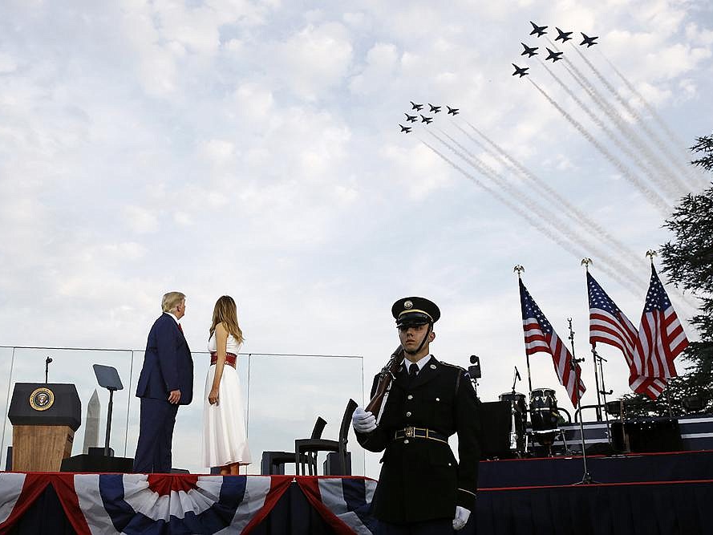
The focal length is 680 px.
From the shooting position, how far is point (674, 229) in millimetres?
22923

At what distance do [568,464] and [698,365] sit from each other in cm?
1518

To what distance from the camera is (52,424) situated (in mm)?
6823

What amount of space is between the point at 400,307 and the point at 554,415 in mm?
7874

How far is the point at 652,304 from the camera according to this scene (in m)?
12.4

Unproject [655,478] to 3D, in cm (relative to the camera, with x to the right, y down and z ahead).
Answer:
(359, 254, 824)

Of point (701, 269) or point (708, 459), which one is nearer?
point (708, 459)

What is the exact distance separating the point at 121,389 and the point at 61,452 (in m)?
0.97

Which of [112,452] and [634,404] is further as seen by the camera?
[634,404]

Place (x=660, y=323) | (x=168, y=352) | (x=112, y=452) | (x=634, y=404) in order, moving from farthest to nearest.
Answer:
(x=634, y=404) > (x=660, y=323) > (x=112, y=452) > (x=168, y=352)

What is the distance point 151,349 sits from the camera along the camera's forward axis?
6.42 m

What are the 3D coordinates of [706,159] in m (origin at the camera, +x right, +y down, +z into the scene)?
(11.75, -3.63, 22.99)

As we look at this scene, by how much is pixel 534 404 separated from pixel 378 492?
788 cm

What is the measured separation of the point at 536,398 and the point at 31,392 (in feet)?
24.7

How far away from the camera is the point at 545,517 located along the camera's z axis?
21.4ft

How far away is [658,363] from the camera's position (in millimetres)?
12000

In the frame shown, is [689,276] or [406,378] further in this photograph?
[689,276]

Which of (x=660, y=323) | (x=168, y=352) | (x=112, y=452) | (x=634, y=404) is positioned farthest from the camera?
(x=634, y=404)

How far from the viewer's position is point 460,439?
3.71 metres

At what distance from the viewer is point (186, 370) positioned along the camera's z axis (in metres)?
6.51

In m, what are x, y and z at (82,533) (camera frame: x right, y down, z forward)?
(-2.03, 1.97, 5.06)

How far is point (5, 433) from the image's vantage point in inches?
285

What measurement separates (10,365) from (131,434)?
149 cm
